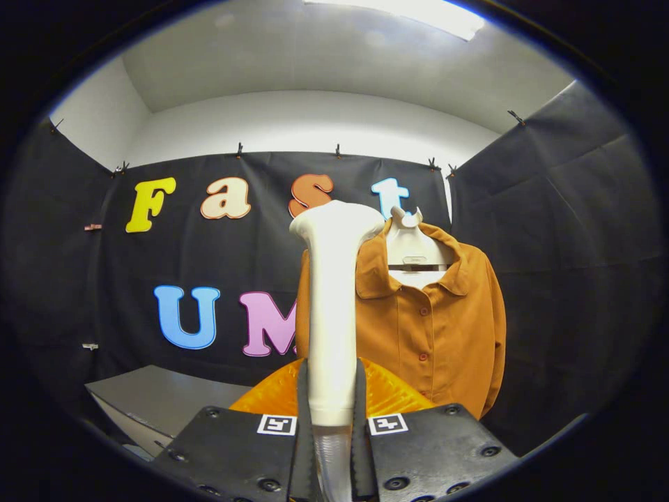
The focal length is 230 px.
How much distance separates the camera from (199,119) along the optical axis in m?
1.097

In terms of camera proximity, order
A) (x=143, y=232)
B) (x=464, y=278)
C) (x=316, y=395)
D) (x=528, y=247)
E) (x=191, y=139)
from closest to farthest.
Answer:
(x=316, y=395), (x=464, y=278), (x=528, y=247), (x=143, y=232), (x=191, y=139)

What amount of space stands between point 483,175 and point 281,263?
1080 millimetres

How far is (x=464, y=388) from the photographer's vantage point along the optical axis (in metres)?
0.327

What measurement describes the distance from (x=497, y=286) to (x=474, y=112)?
2594 mm

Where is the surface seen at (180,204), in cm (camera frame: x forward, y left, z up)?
(85.5, 70.1, 25.2)

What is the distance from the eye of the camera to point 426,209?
1.113 meters

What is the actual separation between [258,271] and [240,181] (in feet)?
1.606

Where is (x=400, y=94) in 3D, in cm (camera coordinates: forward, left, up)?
(160.5, -62.2, 172.0)

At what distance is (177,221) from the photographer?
835 mm

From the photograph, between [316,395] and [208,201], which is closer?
[316,395]

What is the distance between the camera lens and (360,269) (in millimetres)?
392

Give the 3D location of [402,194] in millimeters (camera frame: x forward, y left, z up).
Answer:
(1098, -345, 330)

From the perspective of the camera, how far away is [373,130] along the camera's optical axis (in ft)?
4.309

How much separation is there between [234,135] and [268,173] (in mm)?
457

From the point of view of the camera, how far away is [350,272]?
0.466 ft

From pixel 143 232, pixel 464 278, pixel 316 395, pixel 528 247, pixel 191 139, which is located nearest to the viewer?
pixel 316 395

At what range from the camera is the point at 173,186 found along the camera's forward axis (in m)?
0.860

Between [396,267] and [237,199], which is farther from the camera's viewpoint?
[237,199]

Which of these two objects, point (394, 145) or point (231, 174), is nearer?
point (231, 174)

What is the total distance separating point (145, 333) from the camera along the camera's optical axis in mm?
676

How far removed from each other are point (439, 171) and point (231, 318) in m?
1.426

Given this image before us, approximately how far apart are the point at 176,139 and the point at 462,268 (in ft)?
5.346
